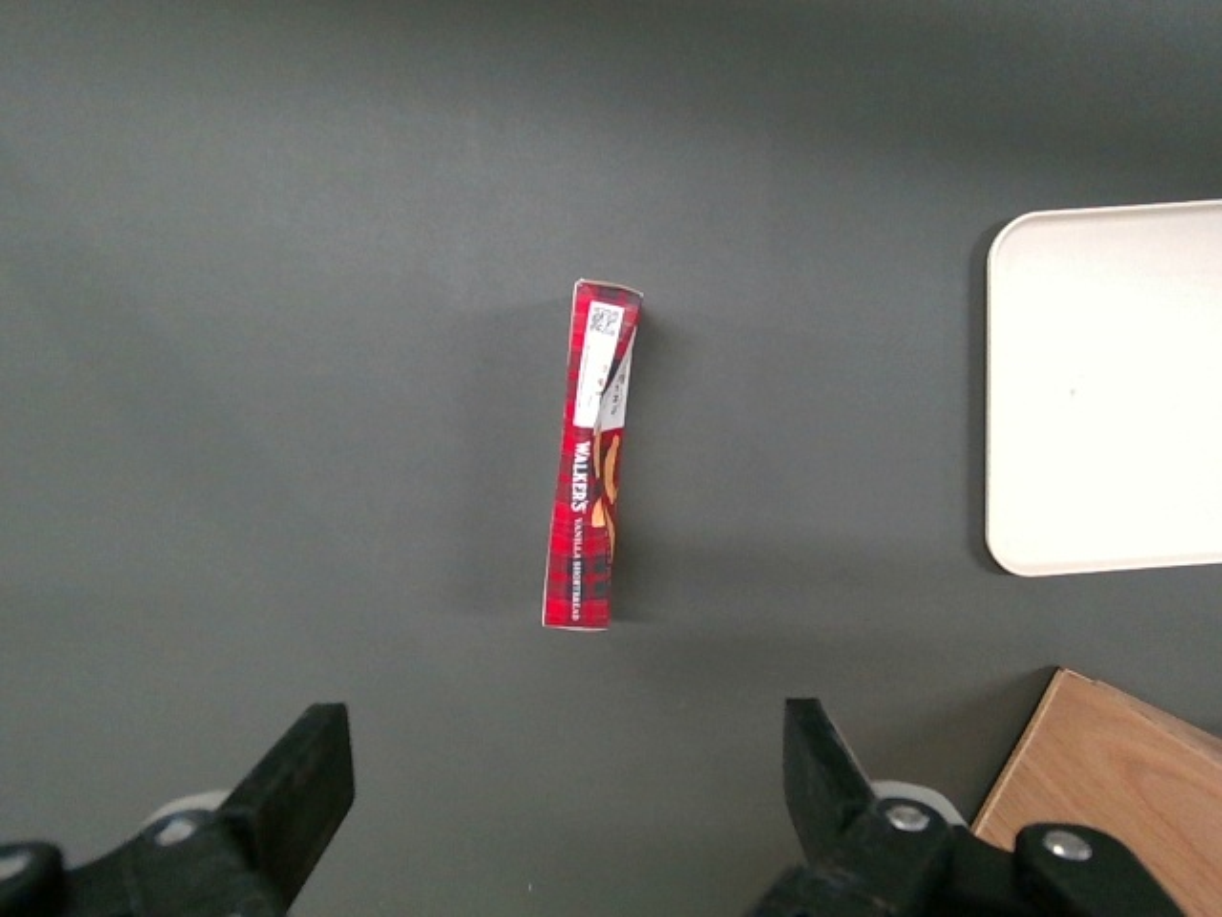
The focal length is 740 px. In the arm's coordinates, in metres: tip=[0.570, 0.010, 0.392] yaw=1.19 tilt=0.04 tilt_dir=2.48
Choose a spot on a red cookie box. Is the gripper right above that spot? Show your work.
Red cookie box: at (598, 457)
Spot straight below the gripper: (587, 499)
Gap right in the image ≈ 0.006 m
Gap up in the image ≈ 0.024 m
Image right, in the arm's axes = (cos(yaw), sin(yaw)) = (cos(1.19), sin(1.19)) = (0.372, 0.928)
Image up, in the arm's axes = (-sin(yaw), cos(yaw)) = (-0.928, 0.372)
Move = gap right × image right + gap up × image up = 0.006 × (0.372, 0.928) + 0.024 × (-0.928, 0.372) = (-0.020, 0.014) m
Target = tip + move = (0.570, 0.010) + (-0.020, 0.014) = (0.550, 0.024) m
Distance to move = √((-0.020)² + 0.014²) = 0.024 m
Lined up (within 0.02 m)? 0.024 ≥ 0.02, so no
